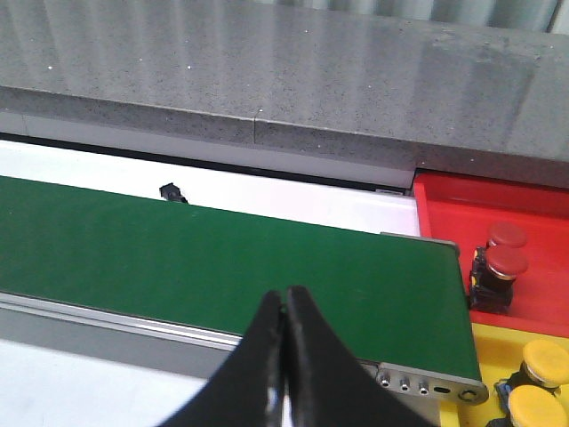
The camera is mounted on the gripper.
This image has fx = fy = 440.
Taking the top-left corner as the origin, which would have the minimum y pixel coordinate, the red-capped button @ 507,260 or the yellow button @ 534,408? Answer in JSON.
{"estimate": "the red-capped button"}
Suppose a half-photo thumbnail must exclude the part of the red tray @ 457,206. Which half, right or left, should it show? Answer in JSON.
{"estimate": "left"}
